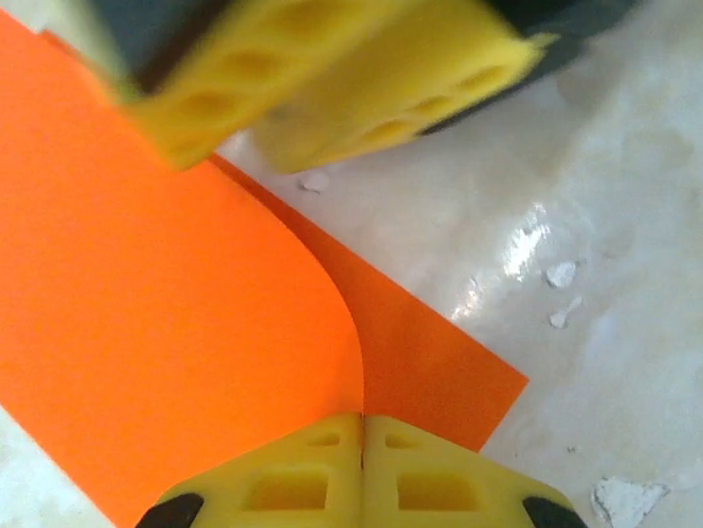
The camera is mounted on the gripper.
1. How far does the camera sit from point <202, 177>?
Its depth is about 153 mm.
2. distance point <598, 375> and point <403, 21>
Roughly 97 mm in a straight line.
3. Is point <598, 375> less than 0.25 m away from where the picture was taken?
yep
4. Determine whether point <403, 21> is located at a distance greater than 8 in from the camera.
nope
